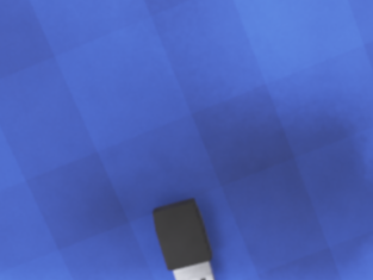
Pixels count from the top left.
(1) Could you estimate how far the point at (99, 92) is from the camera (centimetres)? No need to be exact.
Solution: 19 cm.
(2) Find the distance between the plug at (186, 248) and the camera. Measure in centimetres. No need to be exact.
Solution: 19 cm.
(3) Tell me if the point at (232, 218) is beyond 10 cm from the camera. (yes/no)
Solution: Yes.
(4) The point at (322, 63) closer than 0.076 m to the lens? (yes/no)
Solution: No.
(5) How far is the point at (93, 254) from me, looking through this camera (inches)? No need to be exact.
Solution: 8 in.
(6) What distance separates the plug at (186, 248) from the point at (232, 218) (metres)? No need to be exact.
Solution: 0.02 m.
